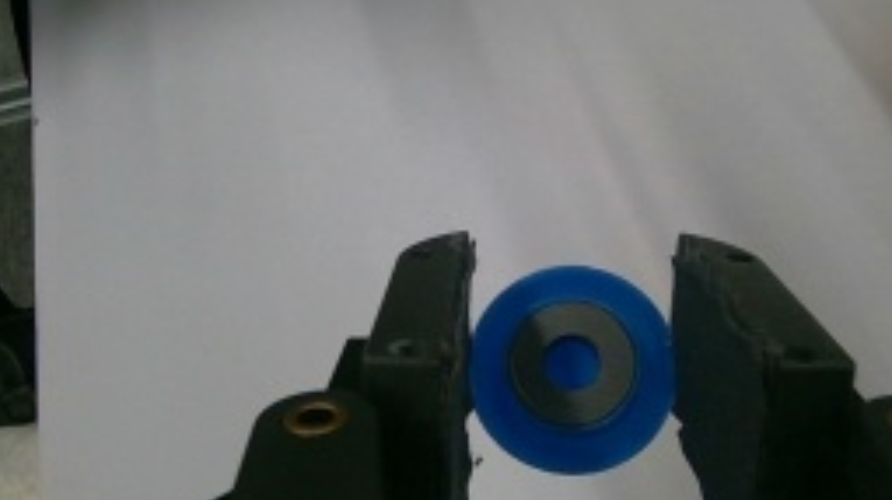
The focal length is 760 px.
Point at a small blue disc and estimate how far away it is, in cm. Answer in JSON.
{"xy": [571, 347], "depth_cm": 9.1}
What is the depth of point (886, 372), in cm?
22.9
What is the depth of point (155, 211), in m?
0.270
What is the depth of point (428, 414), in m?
0.072
